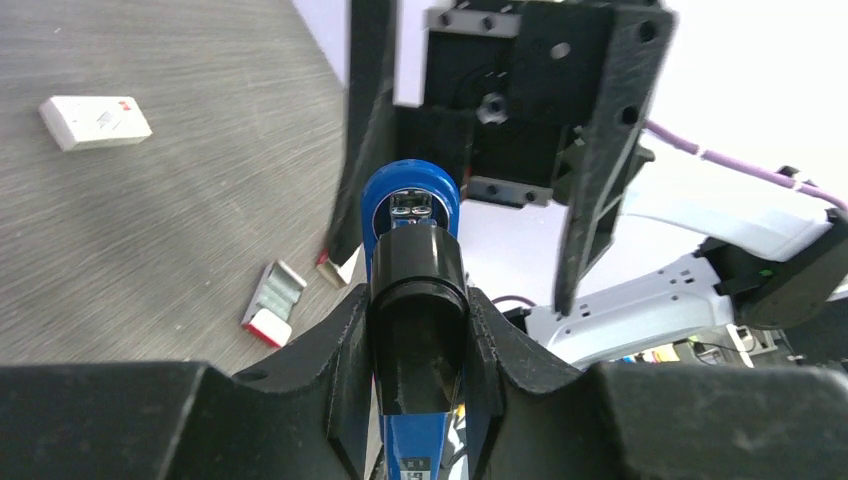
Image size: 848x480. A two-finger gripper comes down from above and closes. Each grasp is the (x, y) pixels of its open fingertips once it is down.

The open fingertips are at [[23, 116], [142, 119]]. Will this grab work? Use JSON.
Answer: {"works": true}

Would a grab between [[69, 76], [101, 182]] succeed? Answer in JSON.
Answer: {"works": true}

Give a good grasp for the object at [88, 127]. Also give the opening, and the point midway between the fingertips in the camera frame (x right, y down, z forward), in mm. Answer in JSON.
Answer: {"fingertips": [[74, 92], [117, 160]], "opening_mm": 52, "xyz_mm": [-229, -81, 299]}

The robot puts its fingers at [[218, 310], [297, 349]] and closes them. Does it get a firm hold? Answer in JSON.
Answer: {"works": true}

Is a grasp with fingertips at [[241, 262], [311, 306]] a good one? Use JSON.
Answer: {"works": true}

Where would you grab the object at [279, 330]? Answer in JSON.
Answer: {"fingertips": [[230, 290], [295, 347]]}

